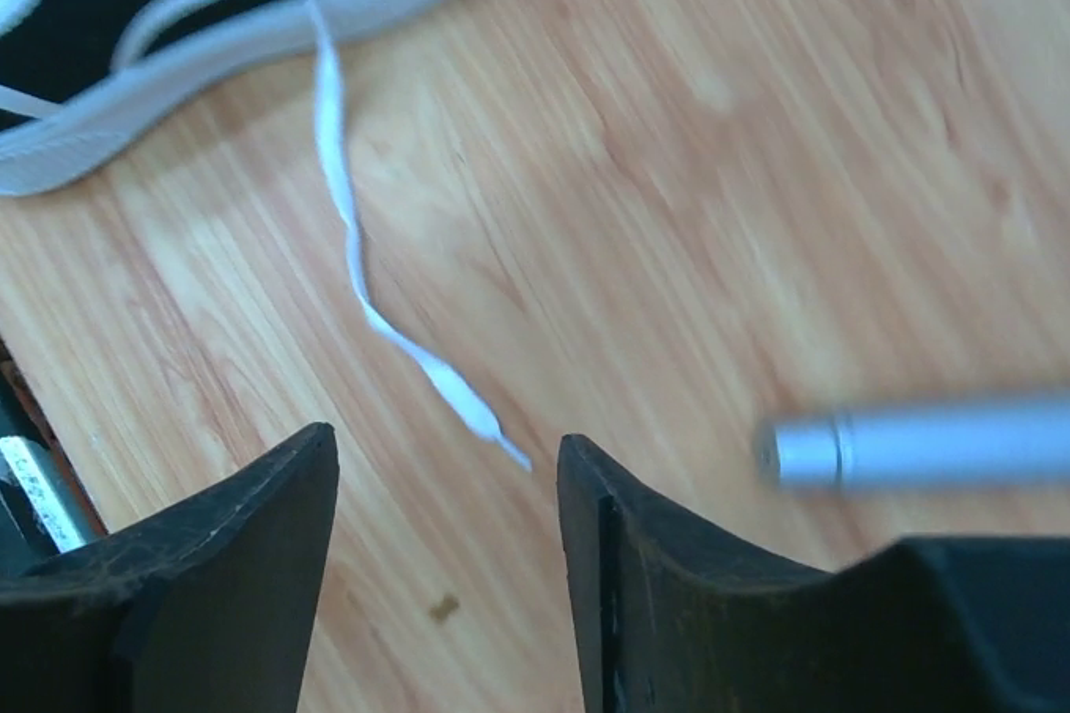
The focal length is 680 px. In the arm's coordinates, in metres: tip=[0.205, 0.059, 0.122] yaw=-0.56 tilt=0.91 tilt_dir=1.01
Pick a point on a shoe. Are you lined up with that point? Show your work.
Shoe: pixel (13, 81)
Spot straight below the gripper: (459, 420)
Offset right in the picture ≈ -0.139 m
Offset up in the picture ≈ 0.110 m
Picture right, in the arm's axes = (cos(yaw), sin(yaw)) = (cos(-0.56), sin(-0.56)) = (0.847, -0.531)
Picture up, in the arm's axes = (-sin(yaw), cos(yaw)) = (0.531, 0.847)
Move = offset right × picture right + offset up × picture up = -0.139 × (0.847, -0.531) + 0.110 × (0.531, 0.847) = (-0.059, 0.167) m
New position = tip + move = (0.205, 0.059) + (-0.059, 0.167) = (0.146, 0.226) m
Distance to move = √((-0.059)² + 0.167²) = 0.177 m
Lined up (within 0.02 m)? 0.177 ≥ 0.02, so no
